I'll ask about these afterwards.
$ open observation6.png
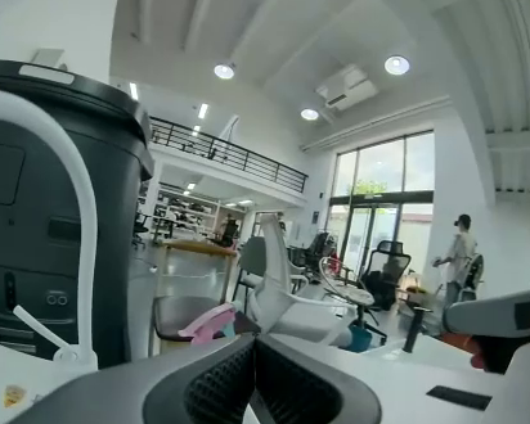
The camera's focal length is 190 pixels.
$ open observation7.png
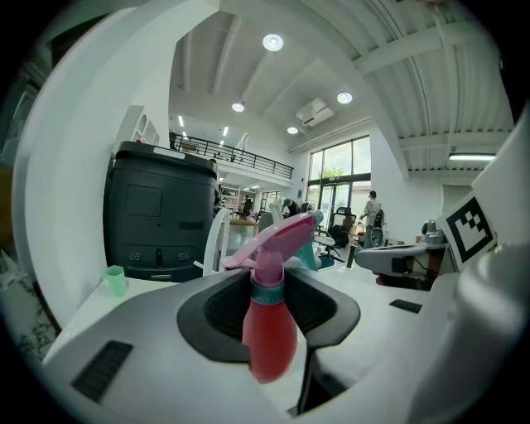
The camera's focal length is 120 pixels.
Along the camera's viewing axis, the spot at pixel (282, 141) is 6.49 m out.
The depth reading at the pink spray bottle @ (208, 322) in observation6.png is 0.21 m.
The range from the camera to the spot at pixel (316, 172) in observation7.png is 6.01 m.
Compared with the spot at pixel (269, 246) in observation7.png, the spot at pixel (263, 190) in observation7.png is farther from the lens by 7.07 m.
